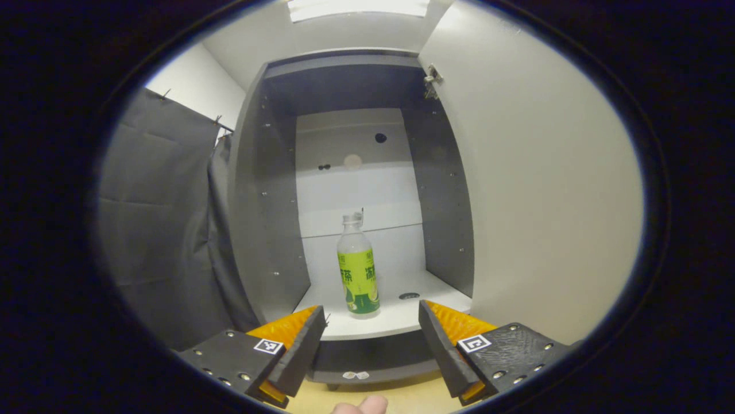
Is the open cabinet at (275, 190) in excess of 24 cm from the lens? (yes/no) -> Yes
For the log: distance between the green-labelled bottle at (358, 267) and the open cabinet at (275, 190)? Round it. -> 26 cm
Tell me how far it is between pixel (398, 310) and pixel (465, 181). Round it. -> 31 cm
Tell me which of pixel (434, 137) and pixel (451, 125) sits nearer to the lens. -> Pixel (451, 125)
